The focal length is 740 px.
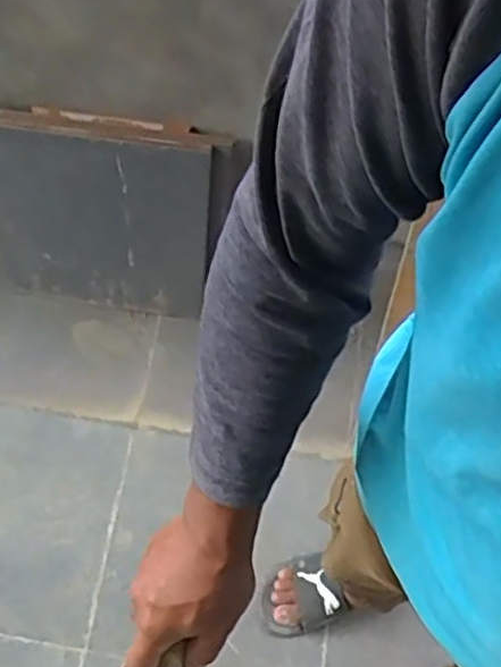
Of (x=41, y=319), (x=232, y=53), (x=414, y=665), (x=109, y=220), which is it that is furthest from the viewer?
(x=41, y=319)

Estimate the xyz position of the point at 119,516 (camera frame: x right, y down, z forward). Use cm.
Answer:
(-23.6, 33.2, 130.5)

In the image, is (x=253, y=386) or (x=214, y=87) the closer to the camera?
(x=253, y=386)

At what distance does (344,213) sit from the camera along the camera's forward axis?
35.6 centimetres

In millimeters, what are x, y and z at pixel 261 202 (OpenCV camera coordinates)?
(5, -67, 386)

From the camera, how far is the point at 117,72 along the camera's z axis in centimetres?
109.0

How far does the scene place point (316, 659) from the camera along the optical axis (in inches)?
48.74

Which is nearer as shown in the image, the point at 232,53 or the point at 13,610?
the point at 232,53

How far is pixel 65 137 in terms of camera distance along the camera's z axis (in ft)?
4.029

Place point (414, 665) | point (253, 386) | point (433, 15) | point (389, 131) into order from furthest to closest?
point (414, 665) → point (253, 386) → point (389, 131) → point (433, 15)

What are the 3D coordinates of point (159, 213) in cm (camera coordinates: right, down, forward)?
(-16.6, -21.7, 134.9)

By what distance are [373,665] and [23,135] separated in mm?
1067

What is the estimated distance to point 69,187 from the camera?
4.281ft

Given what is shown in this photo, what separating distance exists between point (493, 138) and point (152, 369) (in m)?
1.275

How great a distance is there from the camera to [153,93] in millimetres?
1124

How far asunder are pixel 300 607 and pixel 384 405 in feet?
2.796

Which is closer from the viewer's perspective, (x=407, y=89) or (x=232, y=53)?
(x=407, y=89)

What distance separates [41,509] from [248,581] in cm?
93.7

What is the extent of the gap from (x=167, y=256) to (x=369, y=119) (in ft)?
3.788

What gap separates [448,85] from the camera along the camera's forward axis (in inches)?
9.34

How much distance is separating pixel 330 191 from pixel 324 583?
101.3cm

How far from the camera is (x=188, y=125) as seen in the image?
117.9 centimetres

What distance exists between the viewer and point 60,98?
1161mm
